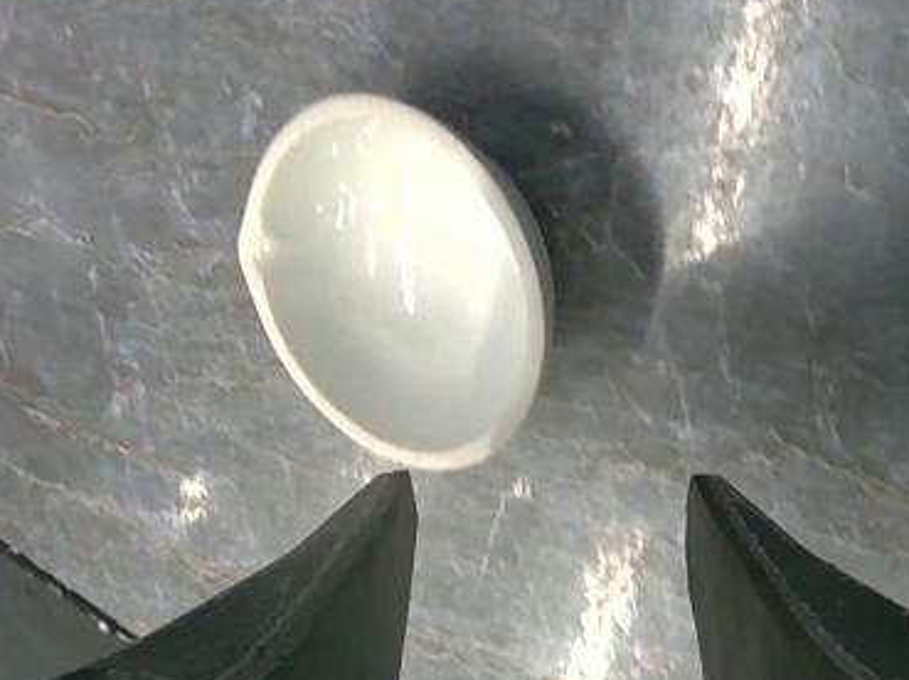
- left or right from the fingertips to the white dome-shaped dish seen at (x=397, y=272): left
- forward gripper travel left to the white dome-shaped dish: 4 cm
